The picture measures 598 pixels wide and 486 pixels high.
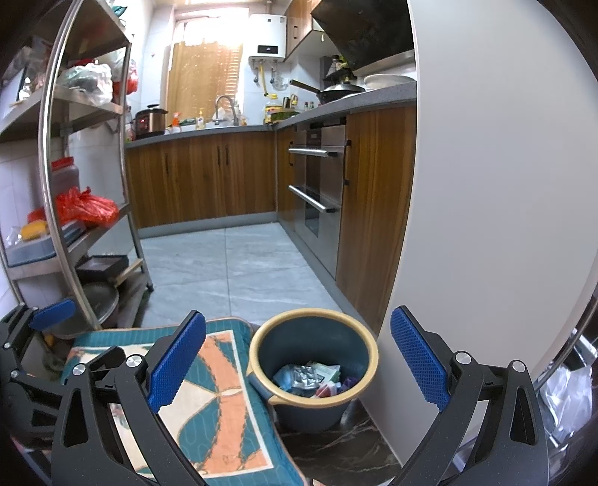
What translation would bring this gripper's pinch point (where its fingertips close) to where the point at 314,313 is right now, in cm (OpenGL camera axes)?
(3.5, -12.3, -40.8)

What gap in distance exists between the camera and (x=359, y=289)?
743 millimetres

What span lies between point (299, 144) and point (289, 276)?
695 mm

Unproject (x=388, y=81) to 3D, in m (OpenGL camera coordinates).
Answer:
(0.363, 0.675, -0.706)

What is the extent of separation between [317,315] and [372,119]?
0.54 metres

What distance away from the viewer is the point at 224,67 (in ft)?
5.61

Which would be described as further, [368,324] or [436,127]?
[368,324]

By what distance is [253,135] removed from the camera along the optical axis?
1.55 meters

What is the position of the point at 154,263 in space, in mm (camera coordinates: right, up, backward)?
(-927, -101, -1258)

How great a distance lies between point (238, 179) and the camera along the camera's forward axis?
65.39 inches

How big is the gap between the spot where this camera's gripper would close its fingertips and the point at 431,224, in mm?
263

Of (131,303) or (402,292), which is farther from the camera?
(131,303)

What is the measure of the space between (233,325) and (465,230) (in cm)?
51.4

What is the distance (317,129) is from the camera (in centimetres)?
89.8

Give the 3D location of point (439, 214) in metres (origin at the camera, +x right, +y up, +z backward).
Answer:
(0.196, 0.046, -0.278)

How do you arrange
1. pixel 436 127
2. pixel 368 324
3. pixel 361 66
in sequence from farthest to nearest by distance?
pixel 361 66, pixel 368 324, pixel 436 127

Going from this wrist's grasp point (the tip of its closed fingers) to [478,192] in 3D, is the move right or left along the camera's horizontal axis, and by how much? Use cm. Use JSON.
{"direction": "right", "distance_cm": 21.2}

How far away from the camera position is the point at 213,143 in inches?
58.51

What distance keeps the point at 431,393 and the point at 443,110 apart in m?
0.32

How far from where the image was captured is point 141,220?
1523mm

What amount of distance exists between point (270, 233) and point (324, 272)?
74.8 centimetres

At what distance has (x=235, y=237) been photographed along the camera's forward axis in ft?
5.29

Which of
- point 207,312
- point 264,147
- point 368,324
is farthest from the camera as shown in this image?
point 264,147

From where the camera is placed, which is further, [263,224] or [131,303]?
[263,224]

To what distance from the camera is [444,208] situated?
26.7 cm

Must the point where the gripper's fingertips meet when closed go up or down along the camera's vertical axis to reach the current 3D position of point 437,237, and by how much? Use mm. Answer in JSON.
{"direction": "up", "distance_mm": 51}

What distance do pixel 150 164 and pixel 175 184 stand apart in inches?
10.33
